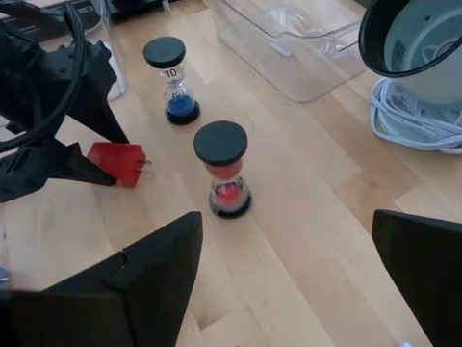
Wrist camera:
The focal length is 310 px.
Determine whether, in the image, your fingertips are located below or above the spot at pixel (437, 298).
Above
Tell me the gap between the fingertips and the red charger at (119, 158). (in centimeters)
29.4 cm
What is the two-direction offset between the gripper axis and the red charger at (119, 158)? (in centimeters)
Left by 17.0 cm, then down by 5.1 cm
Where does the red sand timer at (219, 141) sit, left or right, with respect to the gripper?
Left
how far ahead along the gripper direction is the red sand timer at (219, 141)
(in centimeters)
16.3 cm
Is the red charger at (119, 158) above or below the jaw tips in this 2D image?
Above
